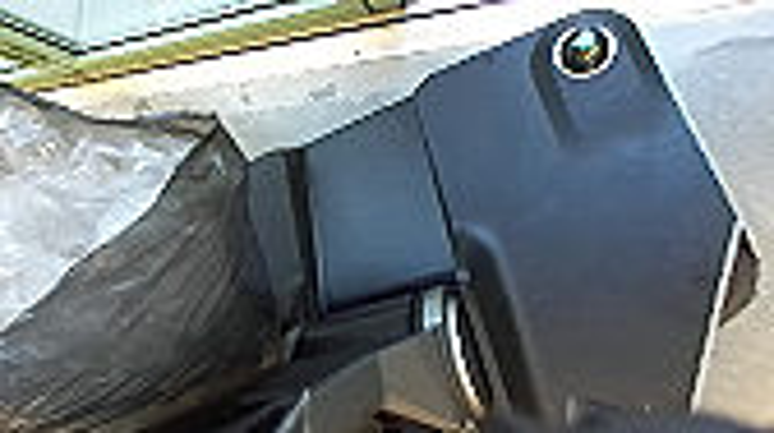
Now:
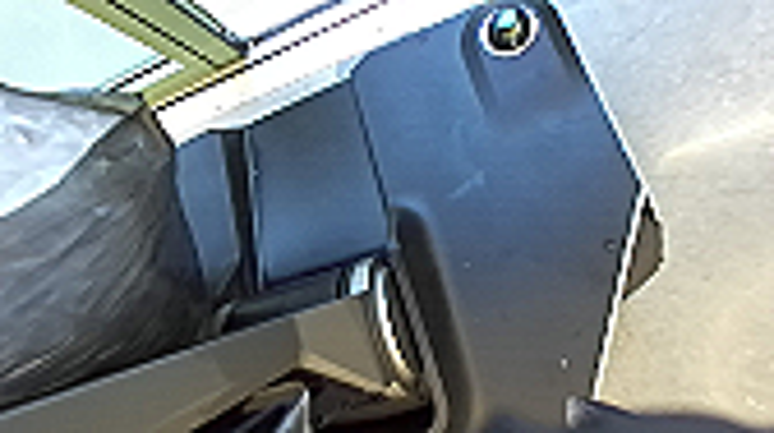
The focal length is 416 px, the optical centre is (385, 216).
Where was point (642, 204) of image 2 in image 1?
[738, 236]
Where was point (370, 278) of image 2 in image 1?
[443, 311]
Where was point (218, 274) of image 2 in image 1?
[282, 293]
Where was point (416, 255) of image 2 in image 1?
[486, 285]
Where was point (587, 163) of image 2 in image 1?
[673, 193]
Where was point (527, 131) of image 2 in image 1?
[604, 157]
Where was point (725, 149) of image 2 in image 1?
out of view
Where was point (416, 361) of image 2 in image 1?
[488, 397]
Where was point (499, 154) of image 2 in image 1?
[574, 181]
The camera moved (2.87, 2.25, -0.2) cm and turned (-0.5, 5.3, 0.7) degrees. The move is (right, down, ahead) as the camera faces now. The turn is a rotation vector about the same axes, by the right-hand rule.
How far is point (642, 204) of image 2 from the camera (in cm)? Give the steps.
In image 1: (738, 236)
Lens distortion: small
Corrected for the turn = (738, 236) rotated by (0.5, -5.3, -0.7) degrees = (677, 227)
Disparity in x = 677 - 642 = 35 px
Pixels from centre = 677 - 385 = 292 px
Depth = (focal length * move right - pixels from centre * move ahead) / disparity = (416 * 2.87 - 292 * (-0.2)) / 35 = (1193.92 - (-58.4)) / 35 = 1252.32 / 35 = 35.8 cm
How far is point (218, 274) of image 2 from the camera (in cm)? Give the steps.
In image 1: (282, 293)
Lens distortion: small
Corrected for the turn = (282, 293) rotated by (0.5, -5.3, -0.7) degrees = (241, 293)
Disparity in x = 241 - 218 = 23 px
Pixels from centre = 241 - 385 = -144 px
Depth = (focal length * move right - pixels from centre * move ahead) / disparity = (416 * 2.87 - (-144) * (-0.2)) / 23 = (1193.92 - 28.8) / 23 = 1165.12 / 23 = 50.7 cm
